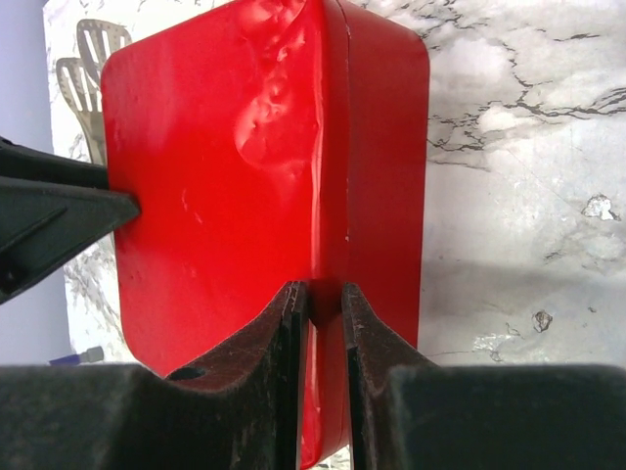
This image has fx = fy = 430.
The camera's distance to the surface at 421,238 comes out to 7.3 inches.
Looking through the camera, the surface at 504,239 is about 6.3 inches away.
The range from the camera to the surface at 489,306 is 6.6 inches.
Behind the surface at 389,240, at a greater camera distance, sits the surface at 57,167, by 3.9 inches.
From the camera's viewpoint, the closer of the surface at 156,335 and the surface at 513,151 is the surface at 513,151.
